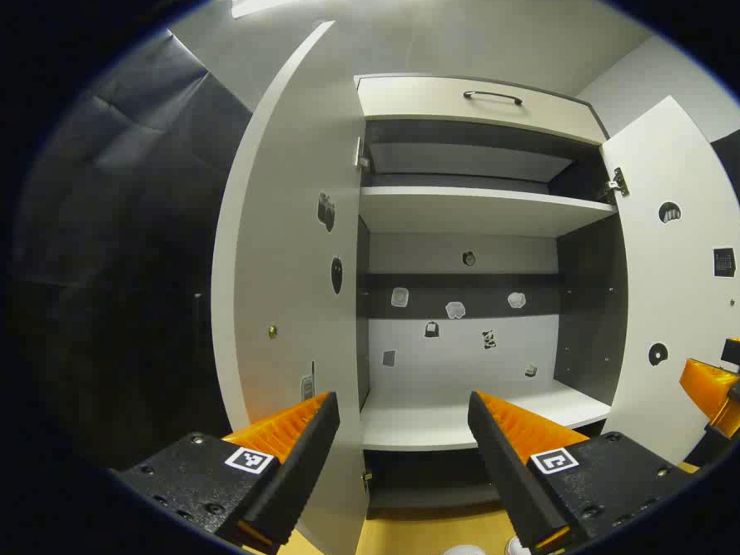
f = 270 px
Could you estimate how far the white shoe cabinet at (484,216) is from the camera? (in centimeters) about 44.0 centimeters
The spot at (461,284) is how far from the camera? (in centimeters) about 57.0 centimeters
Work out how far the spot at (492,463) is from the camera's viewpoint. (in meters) about 0.077 meters
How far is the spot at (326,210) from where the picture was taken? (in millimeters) about 226 millimeters
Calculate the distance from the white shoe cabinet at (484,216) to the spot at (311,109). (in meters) about 0.378 meters
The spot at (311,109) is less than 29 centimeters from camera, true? yes
